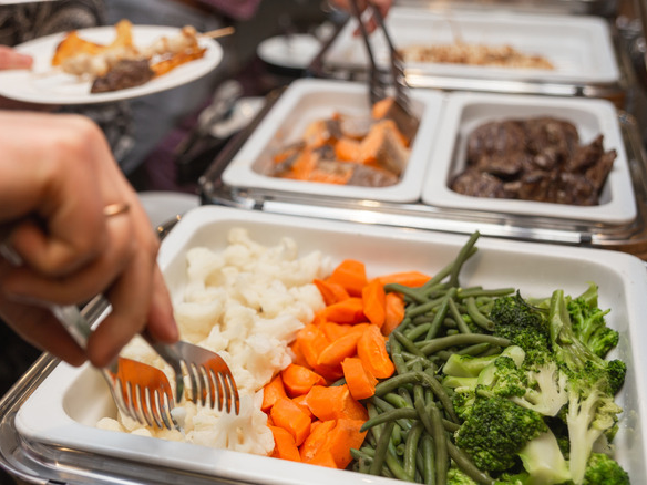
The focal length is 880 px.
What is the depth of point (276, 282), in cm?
90.4
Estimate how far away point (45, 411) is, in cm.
74.7
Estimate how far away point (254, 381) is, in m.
0.815
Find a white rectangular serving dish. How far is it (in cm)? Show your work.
Location: (491, 27)
Opposite edges: (336, 38), (613, 49)
Size in pixels = √((613 − 336)² + (49 − 38)²) = 277 px
True size ≈ 50.0 cm
Depth = focal length × true size ÷ size in pixels = 880 × 50.0 ÷ 277 = 158.8 cm
